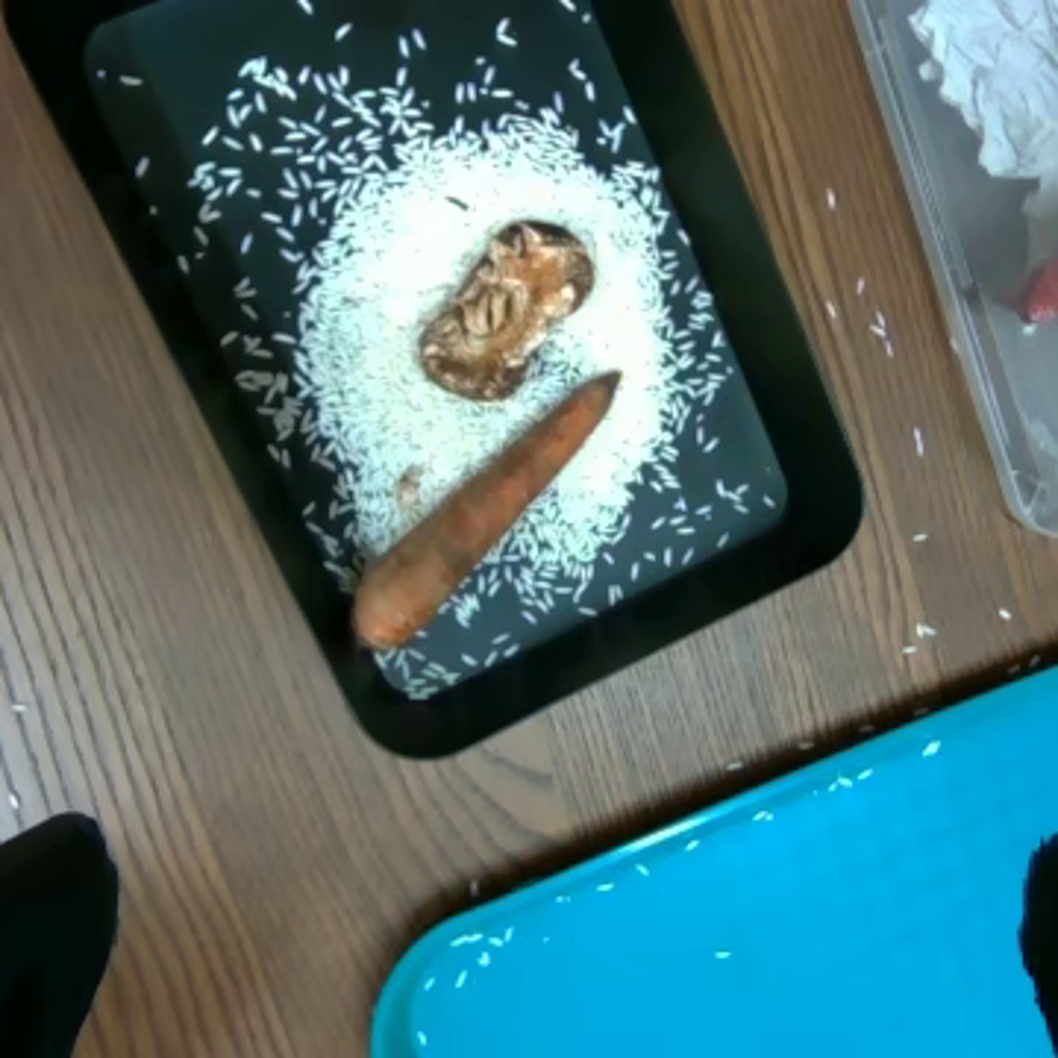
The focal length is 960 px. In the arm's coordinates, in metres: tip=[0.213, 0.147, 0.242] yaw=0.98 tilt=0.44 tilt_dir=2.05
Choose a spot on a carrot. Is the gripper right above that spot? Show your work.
Carrot: at (409, 583)
Going straight down, the gripper lands at: (420, 584)
Offset right in the image ≈ -0.004 m
Offset up in the image ≈ 0.000 m
Image right, in the arm's axes = (cos(yaw), sin(yaw)) = (cos(0.98), sin(0.98)) = (0.557, 0.830)
Image up, in the arm's axes = (-sin(yaw), cos(yaw)) = (-0.830, 0.557)
Move = offset right * image right + offset up * image up = -0.004 * (0.557, 0.830) + 0.000 * (-0.830, 0.557) = (-0.002, -0.003) m
Target = tip + move = (0.213, 0.147) + (-0.002, -0.003) = (0.211, 0.144) m
Length of the move = sqrt((-0.002)^2 + (-0.003)^2) = 0.004 m
Lined up (within 0.02 m)? 0.004 < 0.02, so yes
